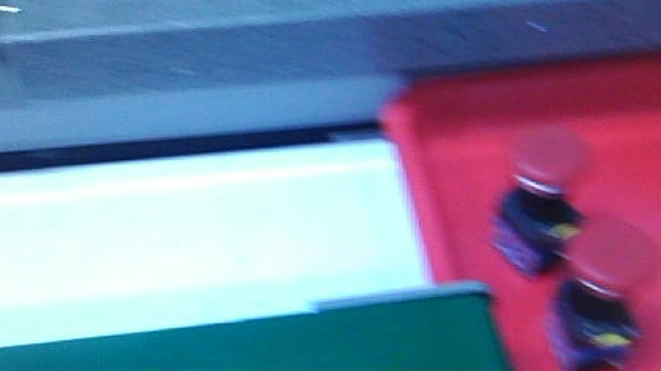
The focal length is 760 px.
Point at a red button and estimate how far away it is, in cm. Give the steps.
Location: (615, 257)
Edges: (575, 237), (650, 275)
Size in pixels = sqrt((650 - 575)^2 + (275 - 237)^2) = 84 px
Actual size: about 3.5 cm
Distance from the camera = focal length * actual size / size in pixels = 760 * 3.5 / 84 = 31.7 cm
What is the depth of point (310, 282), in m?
0.42
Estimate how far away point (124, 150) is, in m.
0.48
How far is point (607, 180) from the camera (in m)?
0.46
